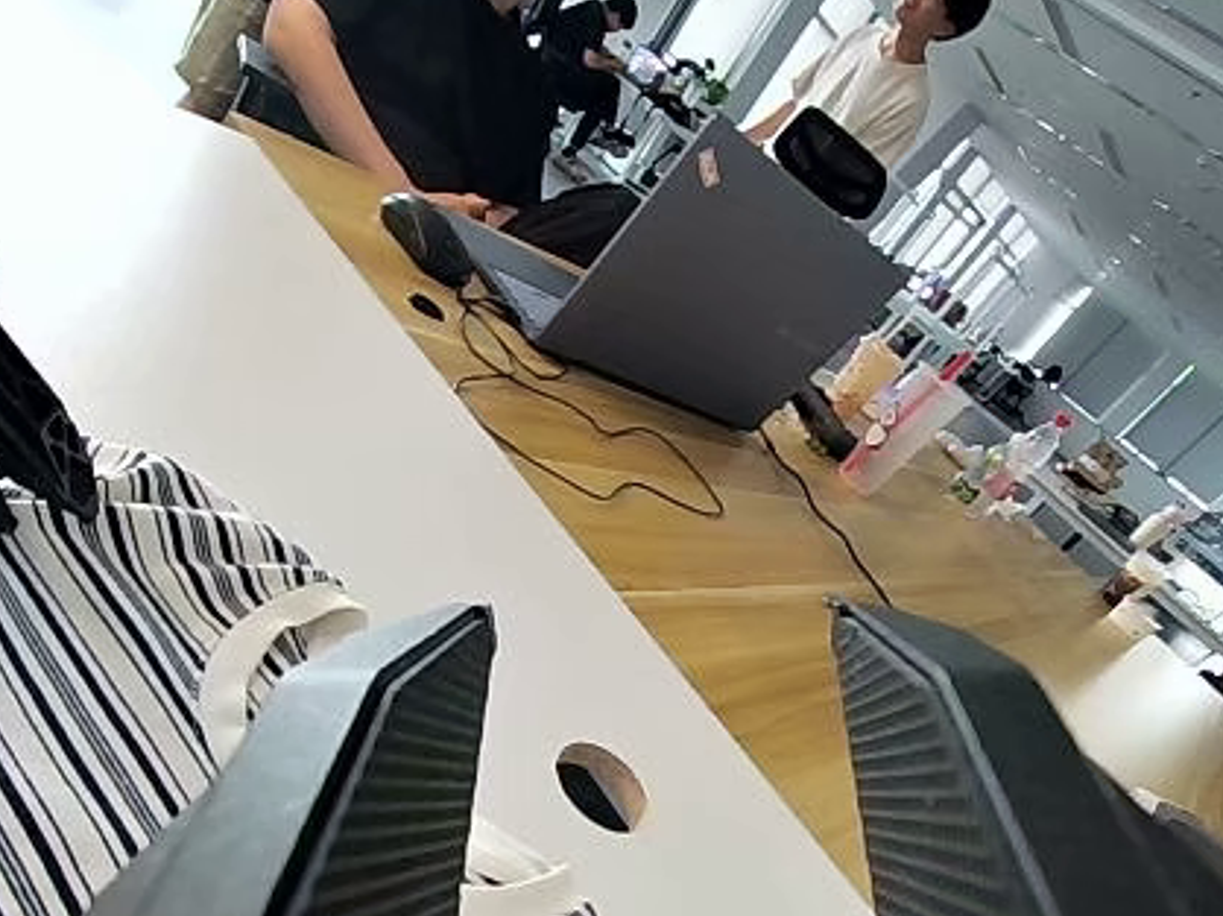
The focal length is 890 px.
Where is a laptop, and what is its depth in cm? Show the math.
Position in the image: (729, 285)
Endpoints: (586, 365), (763, 154)
Size in pixels = √((763 - 586)² + (365 - 154)²) = 275 px
Actual size ≈ 21.8 cm
Distance = focal length · actual size / size in pixels = 890 · 21.8 / 275 = 70.6 cm
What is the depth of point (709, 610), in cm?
56.3
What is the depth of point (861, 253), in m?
0.791
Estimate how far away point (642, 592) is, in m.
0.528
